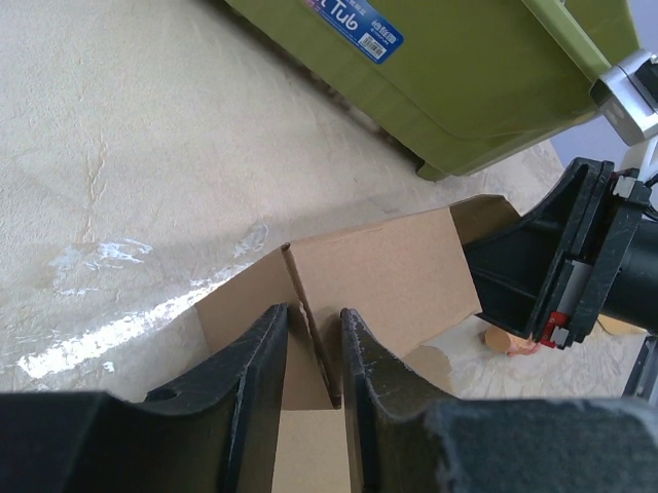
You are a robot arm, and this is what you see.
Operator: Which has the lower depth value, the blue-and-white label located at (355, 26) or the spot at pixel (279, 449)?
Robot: the spot at pixel (279, 449)
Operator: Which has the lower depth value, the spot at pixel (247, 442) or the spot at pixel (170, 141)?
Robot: the spot at pixel (247, 442)
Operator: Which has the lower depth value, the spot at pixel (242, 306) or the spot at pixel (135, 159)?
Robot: the spot at pixel (242, 306)
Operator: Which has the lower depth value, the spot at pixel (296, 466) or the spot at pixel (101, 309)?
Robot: the spot at pixel (101, 309)
